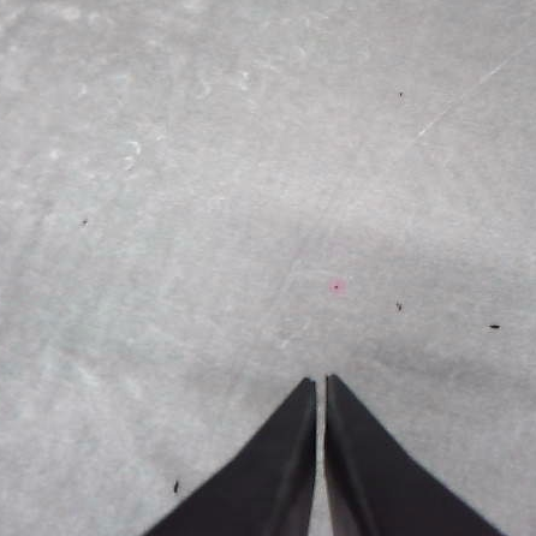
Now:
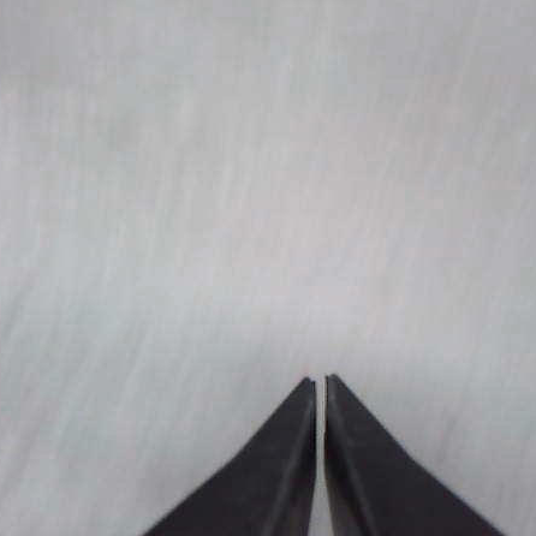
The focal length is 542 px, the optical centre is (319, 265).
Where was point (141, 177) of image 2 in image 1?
[160, 55]
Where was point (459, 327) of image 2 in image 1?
[516, 206]
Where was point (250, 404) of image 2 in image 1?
[294, 295]
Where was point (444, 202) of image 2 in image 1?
[500, 63]
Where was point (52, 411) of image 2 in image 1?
[97, 308]
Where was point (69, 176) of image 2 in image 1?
[84, 59]
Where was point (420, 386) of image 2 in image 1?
[472, 271]
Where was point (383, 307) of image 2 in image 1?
[432, 187]
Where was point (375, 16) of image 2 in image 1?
out of view
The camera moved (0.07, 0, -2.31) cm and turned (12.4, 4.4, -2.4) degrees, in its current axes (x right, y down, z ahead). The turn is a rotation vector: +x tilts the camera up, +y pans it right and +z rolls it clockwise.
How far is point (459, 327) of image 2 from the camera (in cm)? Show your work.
Same point in image 1: (516, 206)
Lens distortion: small
Corrected for the turn = (516, 206) rotated by (-12.4, -4.4, 2.4) degrees = (470, 331)
Shift in x = 470 - 459 = 11 px
Pixels from centre = 470 - 319 = 151 px
Depth = (focal length * move right - pixels from centre * move ahead) / shift = (542 * 0.07 - 151 * (-2.31)) / 11 = (37.94 - (-348.81)) / 11 = 386.75 / 11 = 35.2 cm
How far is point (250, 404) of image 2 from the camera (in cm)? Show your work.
Same point in image 1: (294, 295)
Lens distortion: small
Corrected for the turn = (294, 295) rotated by (-12.4, -4.4, 2.4) degrees = (246, 415)
Shift in y = 415 - 404 = 11 px
Pixels from centre = 415 - 265 = 150 px
Depth = (focal length * move down - pixels from centre * move ahead) / shift = (542 * 0 - 150 * (-2.31)) / 11 = (0 - (-346.5)) / 11 = 346.5 / 11 = 31.5 cm
